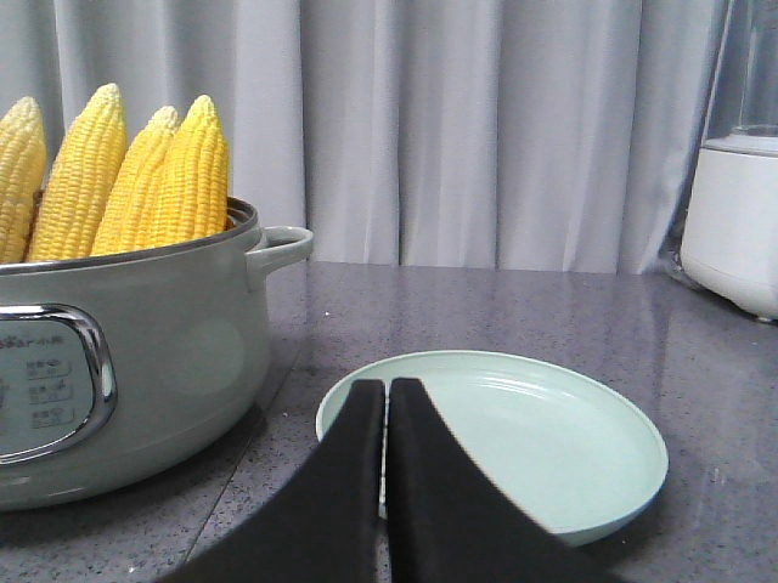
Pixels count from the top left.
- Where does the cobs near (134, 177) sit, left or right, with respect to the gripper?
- Hmm, left.
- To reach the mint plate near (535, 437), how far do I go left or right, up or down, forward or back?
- It's 3.7 in right, 6.2 in down and 8.2 in forward.
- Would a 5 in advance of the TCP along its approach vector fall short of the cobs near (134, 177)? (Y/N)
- Y
